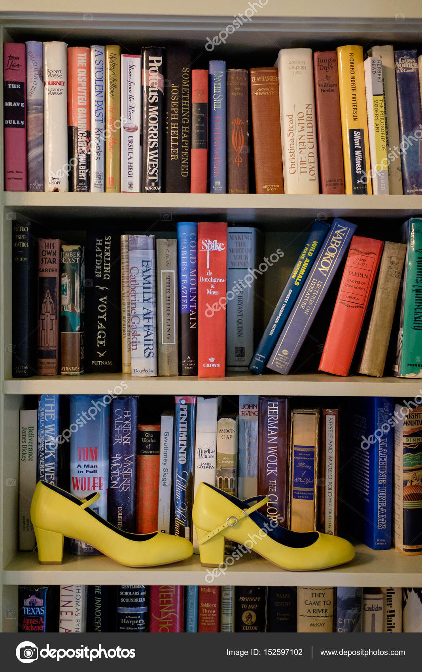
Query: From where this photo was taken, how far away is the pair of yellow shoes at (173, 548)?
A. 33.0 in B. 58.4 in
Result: A.
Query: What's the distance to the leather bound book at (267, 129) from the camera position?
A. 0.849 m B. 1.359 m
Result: A.
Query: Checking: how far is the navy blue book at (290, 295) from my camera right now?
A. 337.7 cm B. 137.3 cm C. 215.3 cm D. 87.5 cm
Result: D.
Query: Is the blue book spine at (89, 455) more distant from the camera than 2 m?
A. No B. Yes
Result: A.
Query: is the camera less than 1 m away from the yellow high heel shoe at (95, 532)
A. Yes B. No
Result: A.
